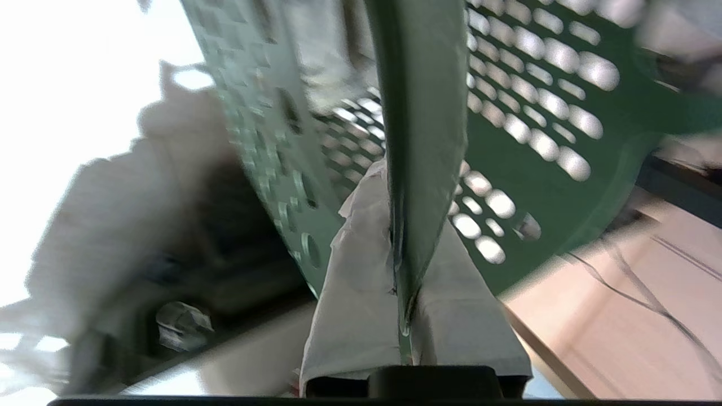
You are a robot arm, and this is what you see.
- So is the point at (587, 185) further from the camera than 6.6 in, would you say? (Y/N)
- Y
